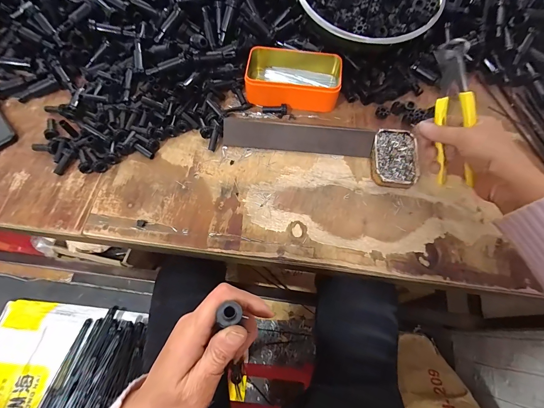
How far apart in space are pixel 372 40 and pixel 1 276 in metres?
1.389

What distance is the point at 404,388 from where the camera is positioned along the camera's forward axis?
70.7 cm

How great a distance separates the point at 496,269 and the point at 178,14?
0.578 meters

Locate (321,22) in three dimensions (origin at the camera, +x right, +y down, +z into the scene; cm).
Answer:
(7.2, -26.6, 42.4)

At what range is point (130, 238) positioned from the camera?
1.230 ft

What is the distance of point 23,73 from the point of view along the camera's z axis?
464 millimetres

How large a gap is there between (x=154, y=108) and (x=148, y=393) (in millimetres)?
366

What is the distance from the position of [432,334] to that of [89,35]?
1246mm

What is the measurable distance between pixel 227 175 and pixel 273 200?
76mm

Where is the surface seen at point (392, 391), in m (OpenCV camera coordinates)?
(0.164, 0.255, 0.394)

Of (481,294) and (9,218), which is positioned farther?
(481,294)

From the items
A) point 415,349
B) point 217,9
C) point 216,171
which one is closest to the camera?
point 216,171

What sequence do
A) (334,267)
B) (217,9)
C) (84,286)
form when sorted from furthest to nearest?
1. (84,286)
2. (217,9)
3. (334,267)

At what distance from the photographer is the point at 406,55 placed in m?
0.482

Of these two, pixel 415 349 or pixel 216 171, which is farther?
pixel 415 349

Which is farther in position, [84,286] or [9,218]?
[84,286]

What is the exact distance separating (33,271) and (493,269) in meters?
1.343

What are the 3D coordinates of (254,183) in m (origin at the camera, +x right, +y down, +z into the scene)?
(-0.025, -0.029, 0.412)

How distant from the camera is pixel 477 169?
0.307 m

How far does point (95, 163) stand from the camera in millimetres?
398

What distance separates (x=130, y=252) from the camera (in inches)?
35.07

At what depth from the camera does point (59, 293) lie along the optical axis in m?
1.053

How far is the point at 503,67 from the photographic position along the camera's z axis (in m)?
0.475
